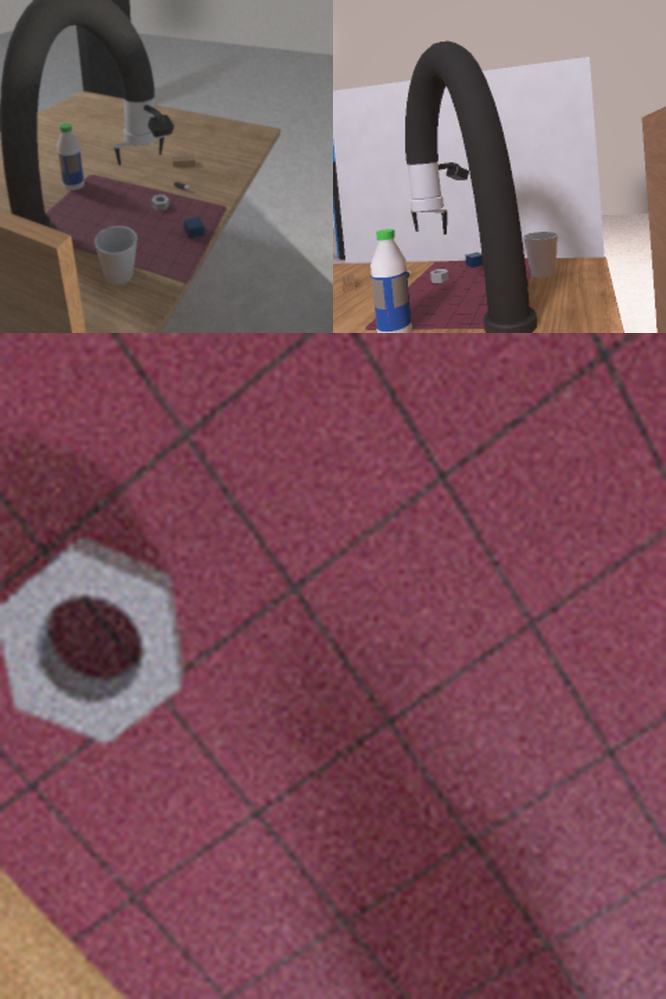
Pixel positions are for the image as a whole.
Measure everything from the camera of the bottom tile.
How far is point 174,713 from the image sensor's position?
0.807ft

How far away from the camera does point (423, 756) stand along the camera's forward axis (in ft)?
0.843

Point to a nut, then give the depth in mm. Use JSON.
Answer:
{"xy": [58, 679], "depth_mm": 227}

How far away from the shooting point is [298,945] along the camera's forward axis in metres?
0.267

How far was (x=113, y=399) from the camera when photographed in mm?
227

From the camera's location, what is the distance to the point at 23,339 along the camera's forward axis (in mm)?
222

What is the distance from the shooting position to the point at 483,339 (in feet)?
0.768

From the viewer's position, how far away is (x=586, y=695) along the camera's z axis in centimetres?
25.8

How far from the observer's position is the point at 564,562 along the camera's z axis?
0.816ft
